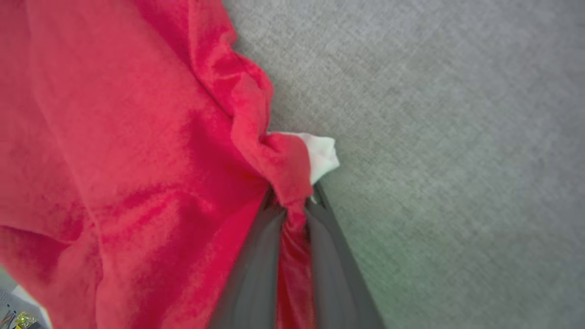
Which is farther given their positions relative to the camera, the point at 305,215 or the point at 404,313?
the point at 404,313

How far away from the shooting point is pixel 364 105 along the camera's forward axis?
0.085m

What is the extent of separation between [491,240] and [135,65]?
0.531 ft

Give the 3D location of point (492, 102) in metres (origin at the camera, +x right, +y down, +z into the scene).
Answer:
(0.076, -0.023, 0.083)

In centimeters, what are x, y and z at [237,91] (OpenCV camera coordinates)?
(-2.0, -2.5, 8.0)

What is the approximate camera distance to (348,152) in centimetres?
8.8

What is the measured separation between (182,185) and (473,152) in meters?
0.118

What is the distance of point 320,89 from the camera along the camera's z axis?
84 mm

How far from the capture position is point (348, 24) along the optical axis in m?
0.080

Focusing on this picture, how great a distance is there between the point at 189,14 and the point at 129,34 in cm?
2.5

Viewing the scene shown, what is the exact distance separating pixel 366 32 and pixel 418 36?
1.9 centimetres

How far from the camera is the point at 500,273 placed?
0.093 m

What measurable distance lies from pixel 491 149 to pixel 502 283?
0.202 ft

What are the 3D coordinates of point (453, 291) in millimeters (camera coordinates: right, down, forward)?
(71, 58, 96)

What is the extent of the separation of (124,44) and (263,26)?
5.5 centimetres

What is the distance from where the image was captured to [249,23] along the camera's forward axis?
0.082 metres

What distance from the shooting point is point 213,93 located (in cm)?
8.5

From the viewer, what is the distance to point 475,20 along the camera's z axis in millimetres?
79

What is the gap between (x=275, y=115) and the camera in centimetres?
8.7
